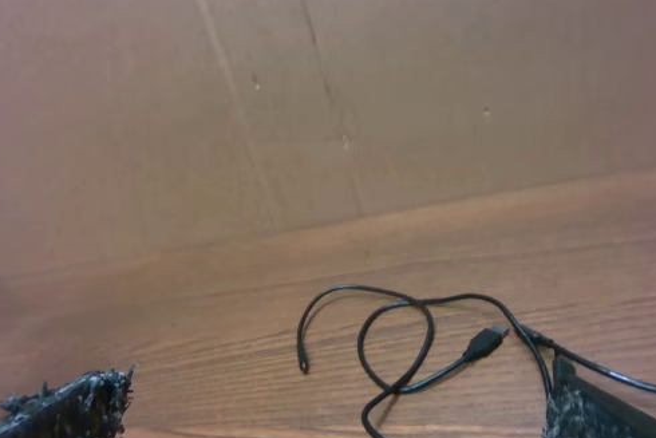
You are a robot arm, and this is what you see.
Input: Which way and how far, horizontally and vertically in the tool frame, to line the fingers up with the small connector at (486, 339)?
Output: 0.117 meters to the right; 0.150 meters down.
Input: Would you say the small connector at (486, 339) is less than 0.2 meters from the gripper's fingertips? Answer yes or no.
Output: No.
